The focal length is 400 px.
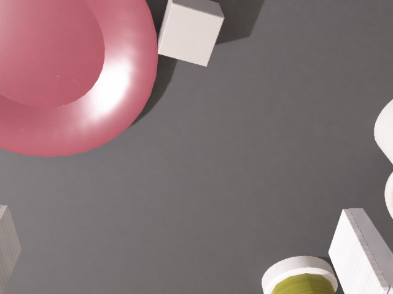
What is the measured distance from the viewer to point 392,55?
13.47 inches

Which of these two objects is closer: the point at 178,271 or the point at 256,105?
the point at 256,105

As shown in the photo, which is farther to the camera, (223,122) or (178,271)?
(178,271)

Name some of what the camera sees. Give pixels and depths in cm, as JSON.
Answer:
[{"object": "cube", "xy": [190, 30], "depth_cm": 27.8}, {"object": "plate", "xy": [37, 69], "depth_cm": 32.1}]

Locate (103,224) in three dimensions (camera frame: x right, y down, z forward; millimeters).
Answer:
(-102, 85, 435)

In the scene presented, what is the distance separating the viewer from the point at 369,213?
45.1 cm

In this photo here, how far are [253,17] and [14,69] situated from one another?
0.197 metres

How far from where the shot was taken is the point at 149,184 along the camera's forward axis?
16.01 inches

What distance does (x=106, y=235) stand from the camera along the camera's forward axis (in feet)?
1.461

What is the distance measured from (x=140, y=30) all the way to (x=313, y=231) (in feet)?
0.997

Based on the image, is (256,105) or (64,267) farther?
(64,267)

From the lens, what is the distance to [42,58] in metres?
0.316

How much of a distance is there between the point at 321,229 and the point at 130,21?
317 millimetres

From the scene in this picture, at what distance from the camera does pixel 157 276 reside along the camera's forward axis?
49.3 centimetres

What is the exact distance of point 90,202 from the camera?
415 millimetres

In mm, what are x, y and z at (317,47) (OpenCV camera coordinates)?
(99, -82, 333)

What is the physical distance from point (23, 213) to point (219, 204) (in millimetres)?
211

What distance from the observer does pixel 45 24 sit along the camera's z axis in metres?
0.301
